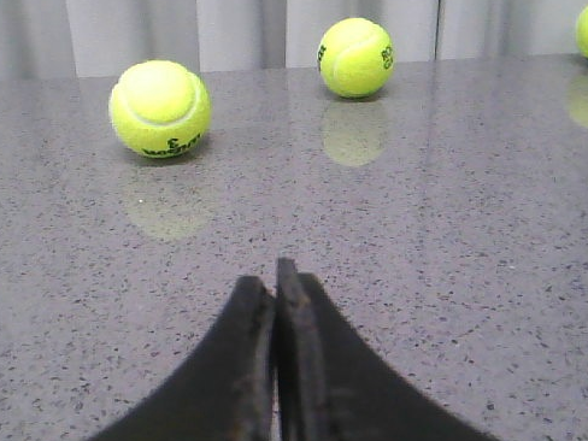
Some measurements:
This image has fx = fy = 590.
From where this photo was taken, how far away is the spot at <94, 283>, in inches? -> 10.8 inches
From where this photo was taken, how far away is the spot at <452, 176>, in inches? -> 14.4 inches
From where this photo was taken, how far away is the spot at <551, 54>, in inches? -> 25.1 inches
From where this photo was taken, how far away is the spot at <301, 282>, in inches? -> 4.5 inches
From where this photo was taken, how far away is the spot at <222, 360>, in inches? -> 3.4 inches
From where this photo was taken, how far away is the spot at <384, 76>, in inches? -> 19.8 inches
